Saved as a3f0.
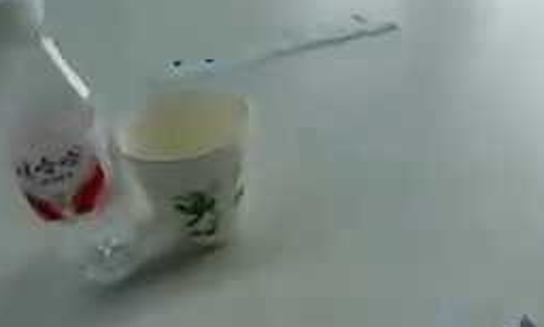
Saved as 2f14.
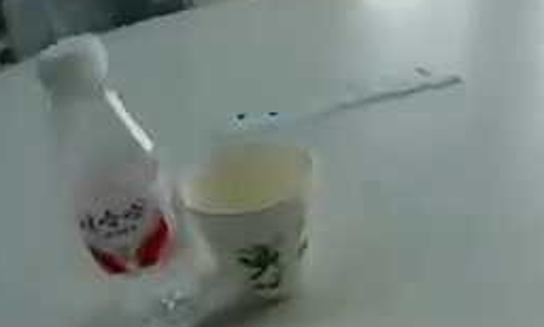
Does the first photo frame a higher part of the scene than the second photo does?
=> no
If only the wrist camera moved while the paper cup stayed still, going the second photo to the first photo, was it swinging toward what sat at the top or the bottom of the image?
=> the bottom
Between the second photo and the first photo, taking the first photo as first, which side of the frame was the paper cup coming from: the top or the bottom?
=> the top
